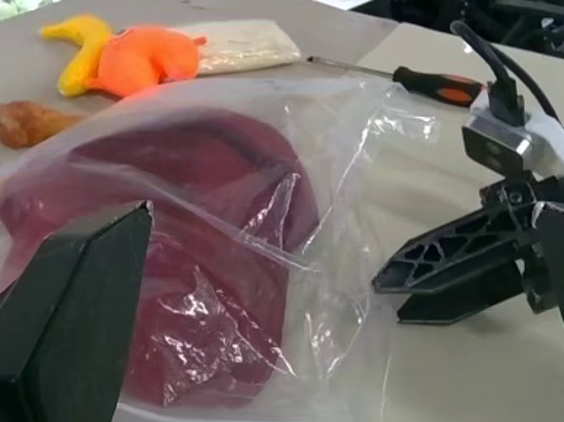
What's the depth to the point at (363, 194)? 37.8 centimetres
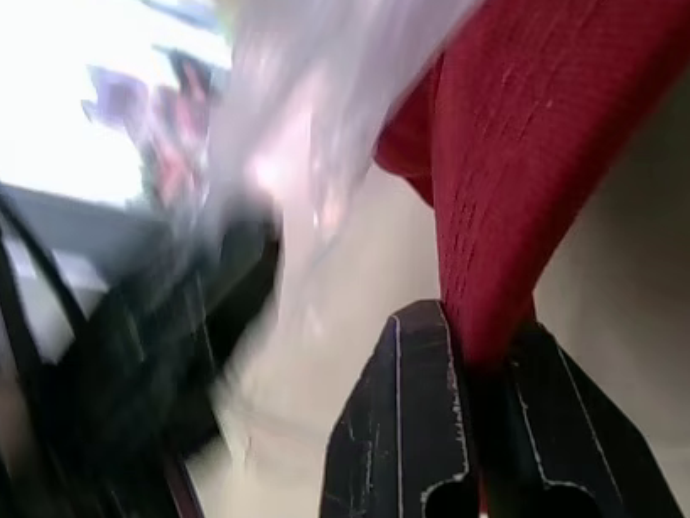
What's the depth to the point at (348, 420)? 6.8 centimetres
